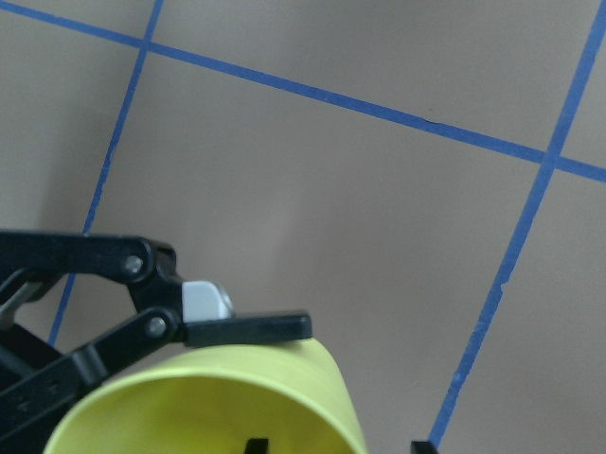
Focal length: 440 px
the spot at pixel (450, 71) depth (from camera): 0.36 m.
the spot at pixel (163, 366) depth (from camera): 0.14 m.
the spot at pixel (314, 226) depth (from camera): 0.39 m.
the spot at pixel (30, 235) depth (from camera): 0.16 m.
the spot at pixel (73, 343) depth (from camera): 0.47 m.
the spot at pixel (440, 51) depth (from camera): 0.36 m.
